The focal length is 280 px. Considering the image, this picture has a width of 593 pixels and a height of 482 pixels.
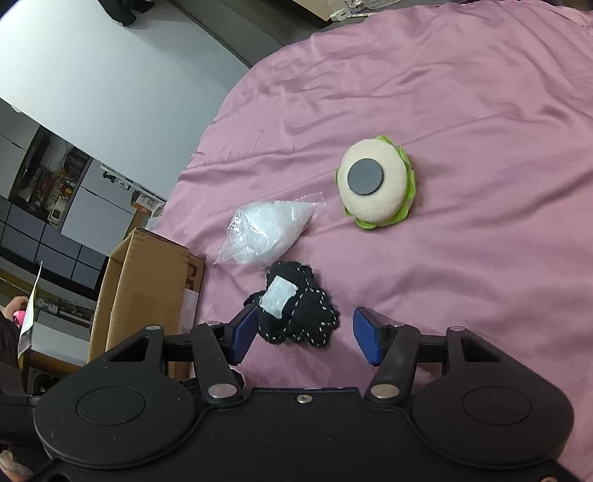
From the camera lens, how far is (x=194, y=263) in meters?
0.307

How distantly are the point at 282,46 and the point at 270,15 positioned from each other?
96 mm

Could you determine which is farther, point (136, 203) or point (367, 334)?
point (136, 203)

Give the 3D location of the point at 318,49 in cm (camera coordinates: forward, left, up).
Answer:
(35.9, -2.3, 30.8)

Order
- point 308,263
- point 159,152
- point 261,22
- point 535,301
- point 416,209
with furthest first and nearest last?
1. point 159,152
2. point 261,22
3. point 308,263
4. point 416,209
5. point 535,301

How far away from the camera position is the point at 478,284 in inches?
4.87

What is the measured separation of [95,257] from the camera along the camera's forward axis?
2.462 meters

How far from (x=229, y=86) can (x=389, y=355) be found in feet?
5.542

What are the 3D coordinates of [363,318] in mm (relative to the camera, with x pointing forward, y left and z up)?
(114, -25, -32)

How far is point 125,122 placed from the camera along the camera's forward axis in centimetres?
109.3

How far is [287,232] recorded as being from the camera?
8.09 inches

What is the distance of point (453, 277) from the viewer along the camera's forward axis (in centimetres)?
13.4

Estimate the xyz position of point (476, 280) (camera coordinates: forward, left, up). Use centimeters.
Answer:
(12.5, -9.0, -1.9)

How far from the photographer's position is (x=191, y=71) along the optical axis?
1.219 meters

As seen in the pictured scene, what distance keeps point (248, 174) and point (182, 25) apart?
1.467 meters

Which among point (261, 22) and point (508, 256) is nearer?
point (508, 256)

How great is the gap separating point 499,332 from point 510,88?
0.176 meters

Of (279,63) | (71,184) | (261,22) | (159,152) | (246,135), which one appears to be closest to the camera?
(246,135)

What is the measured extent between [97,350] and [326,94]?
466 millimetres

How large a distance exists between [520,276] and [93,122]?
1.576 metres

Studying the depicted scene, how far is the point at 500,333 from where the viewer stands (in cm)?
10.7

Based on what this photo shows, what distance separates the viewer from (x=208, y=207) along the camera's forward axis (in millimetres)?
373
